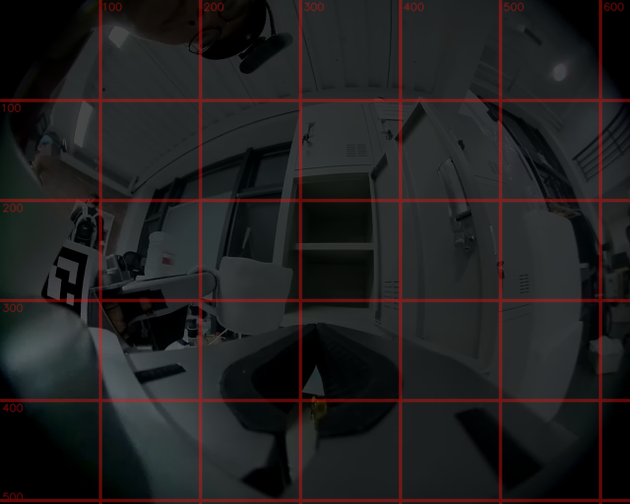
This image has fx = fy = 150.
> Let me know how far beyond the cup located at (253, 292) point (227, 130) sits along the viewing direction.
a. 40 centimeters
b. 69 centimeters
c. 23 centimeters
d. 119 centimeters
d. 119 centimeters
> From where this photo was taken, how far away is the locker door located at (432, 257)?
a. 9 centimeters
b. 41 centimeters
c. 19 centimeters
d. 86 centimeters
c. 19 centimeters
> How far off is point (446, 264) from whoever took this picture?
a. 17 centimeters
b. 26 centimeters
a. 17 centimeters
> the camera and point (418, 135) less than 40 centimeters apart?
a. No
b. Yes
b. Yes
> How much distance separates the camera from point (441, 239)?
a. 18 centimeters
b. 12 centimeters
a. 18 centimeters
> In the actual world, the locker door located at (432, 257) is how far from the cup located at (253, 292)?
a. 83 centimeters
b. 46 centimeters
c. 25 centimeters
c. 25 centimeters
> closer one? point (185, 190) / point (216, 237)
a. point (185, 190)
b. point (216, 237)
b. point (216, 237)
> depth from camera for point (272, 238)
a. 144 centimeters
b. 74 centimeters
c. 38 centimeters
a. 144 centimeters
